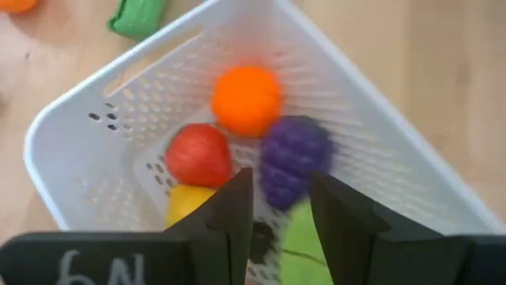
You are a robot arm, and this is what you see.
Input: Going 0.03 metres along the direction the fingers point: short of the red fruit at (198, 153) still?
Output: yes
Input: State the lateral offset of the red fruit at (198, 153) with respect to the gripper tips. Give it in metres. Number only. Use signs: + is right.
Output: -0.044
